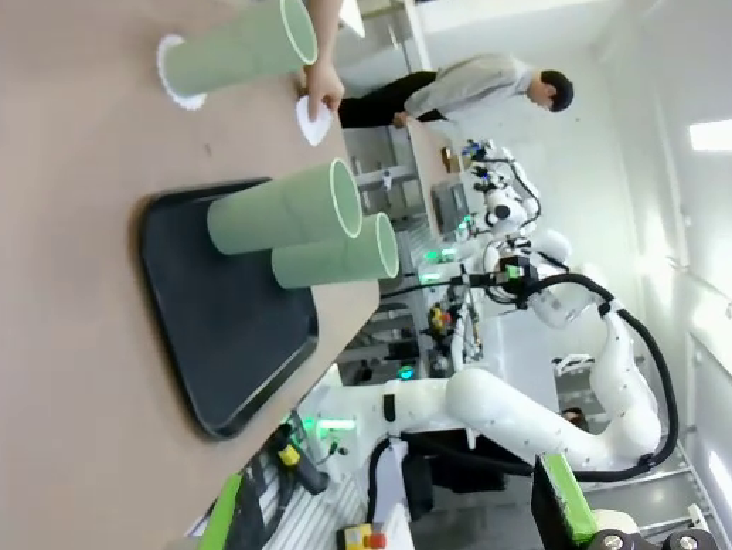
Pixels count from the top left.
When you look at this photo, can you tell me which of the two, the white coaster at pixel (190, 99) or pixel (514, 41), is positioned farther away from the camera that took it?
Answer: pixel (514, 41)
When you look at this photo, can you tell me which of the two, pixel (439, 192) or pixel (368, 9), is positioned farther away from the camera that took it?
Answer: pixel (368, 9)
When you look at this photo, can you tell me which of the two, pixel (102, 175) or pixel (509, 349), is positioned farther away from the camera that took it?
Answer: pixel (509, 349)
